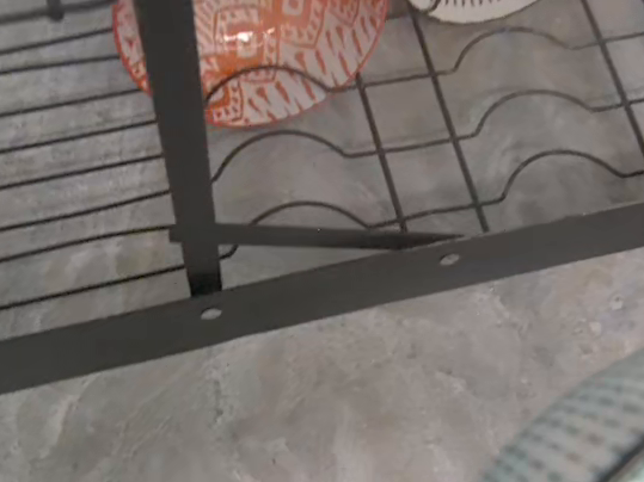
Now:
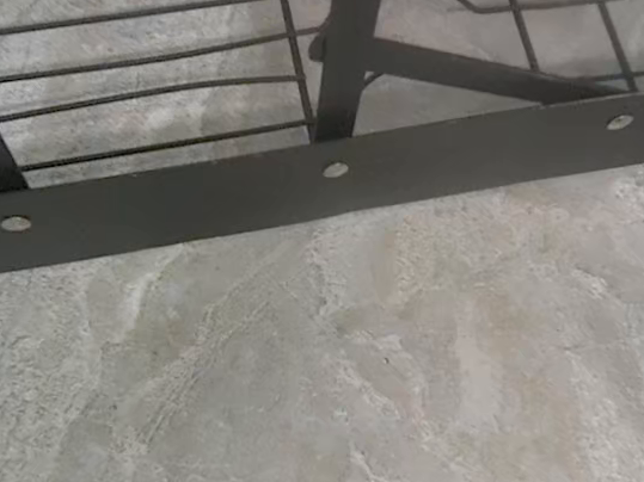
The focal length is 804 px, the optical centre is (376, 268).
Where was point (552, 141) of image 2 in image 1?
[397, 275]
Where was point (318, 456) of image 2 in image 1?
out of view
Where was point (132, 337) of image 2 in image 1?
[55, 452]
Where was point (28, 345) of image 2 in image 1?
out of view
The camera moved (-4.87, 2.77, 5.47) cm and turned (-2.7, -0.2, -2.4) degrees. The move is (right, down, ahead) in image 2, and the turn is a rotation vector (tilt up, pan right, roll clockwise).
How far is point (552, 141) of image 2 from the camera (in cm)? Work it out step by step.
In image 1: (397, 275)
Lens distortion: small, but non-square pixels can throw off triangulation
Depth ≈ 26.7 cm
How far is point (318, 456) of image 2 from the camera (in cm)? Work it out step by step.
In image 1: out of view, so can't triangulate
Depth ≈ 27.7 cm
